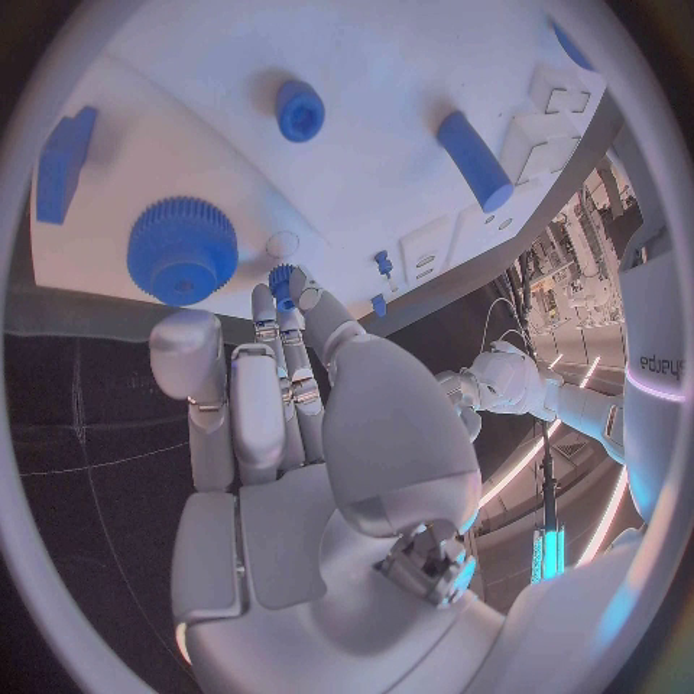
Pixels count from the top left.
Determine whether the point at (382, 206) or the large blue gear at (180, 247) is closer to the camera.
the large blue gear at (180, 247)

Calculate the distance from the point at (415, 140) to the large blue gear at (180, 247).
11.5 centimeters

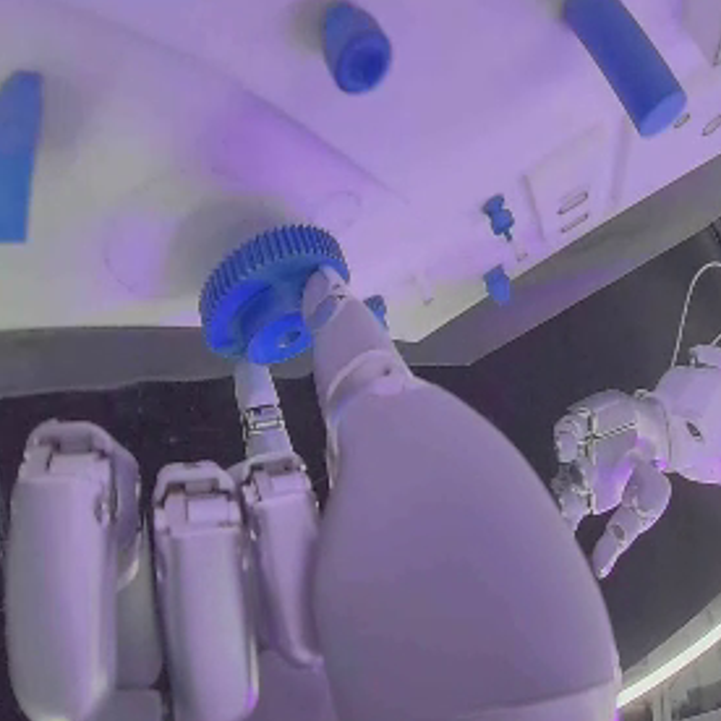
Determine whether the point at (121, 199) or the point at (131, 254) is closer to the camera.
the point at (121, 199)

Calculate the distance from the point at (121, 199) to the point at (646, 633).
155.9 centimeters

